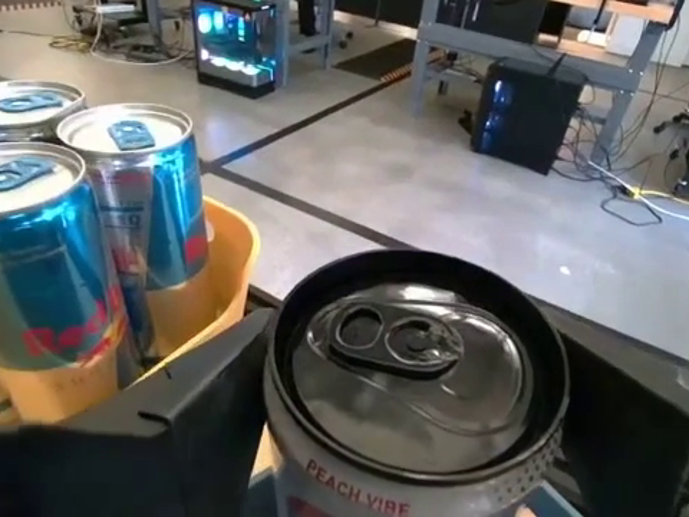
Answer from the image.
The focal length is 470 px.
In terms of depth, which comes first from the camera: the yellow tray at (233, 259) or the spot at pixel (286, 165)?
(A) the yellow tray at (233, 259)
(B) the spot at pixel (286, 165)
A
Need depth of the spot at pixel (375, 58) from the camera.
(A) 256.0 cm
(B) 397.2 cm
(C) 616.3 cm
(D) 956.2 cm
B
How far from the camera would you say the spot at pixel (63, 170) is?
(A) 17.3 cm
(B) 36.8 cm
A
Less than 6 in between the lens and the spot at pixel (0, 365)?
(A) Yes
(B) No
B
